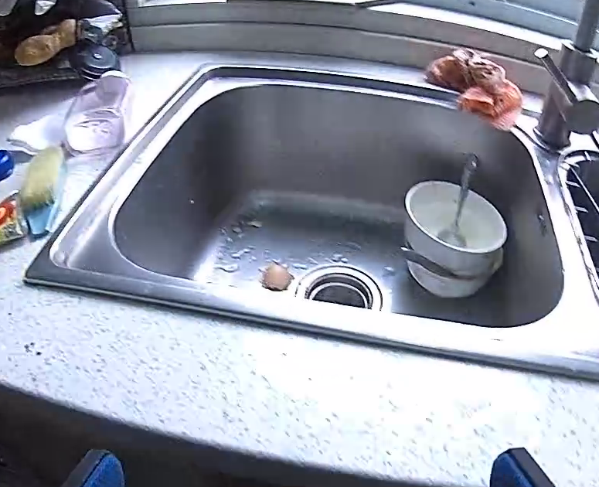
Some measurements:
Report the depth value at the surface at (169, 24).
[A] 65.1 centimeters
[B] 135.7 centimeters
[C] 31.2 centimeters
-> [A] 65.1 centimeters
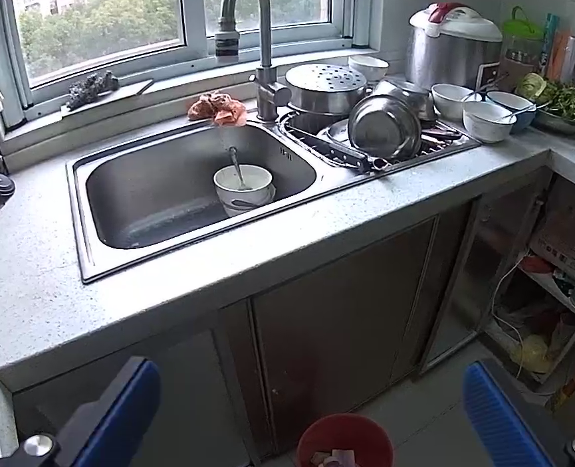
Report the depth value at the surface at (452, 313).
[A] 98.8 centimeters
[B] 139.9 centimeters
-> [A] 98.8 centimeters
